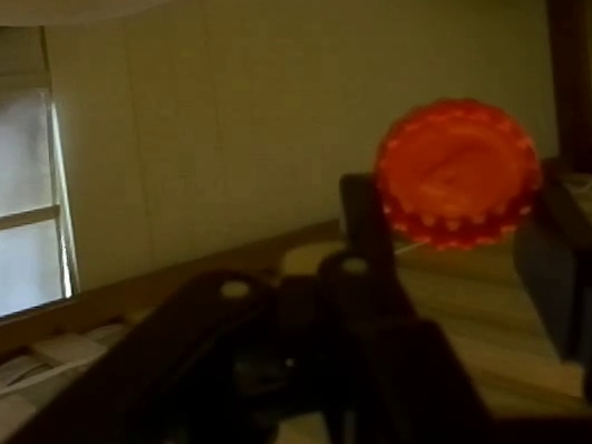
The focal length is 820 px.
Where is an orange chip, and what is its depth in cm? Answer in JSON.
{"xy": [458, 172], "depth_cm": 16.1}
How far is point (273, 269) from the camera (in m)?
1.488
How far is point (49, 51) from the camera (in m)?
1.330
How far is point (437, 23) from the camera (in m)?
1.903
